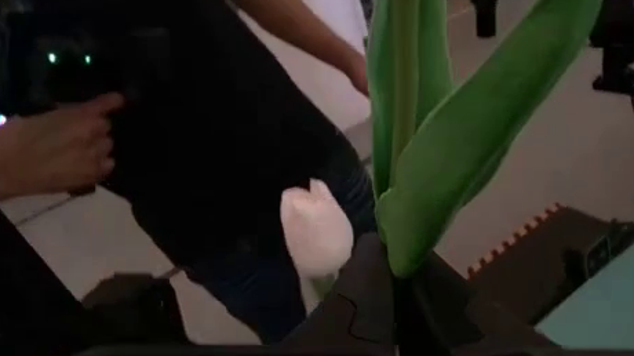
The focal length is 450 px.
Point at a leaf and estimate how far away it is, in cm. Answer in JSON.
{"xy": [458, 148], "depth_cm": 7.8}
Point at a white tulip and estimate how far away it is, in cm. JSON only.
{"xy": [316, 224], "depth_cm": 21.1}
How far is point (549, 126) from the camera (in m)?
2.396
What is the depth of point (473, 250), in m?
1.821
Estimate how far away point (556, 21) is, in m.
0.067
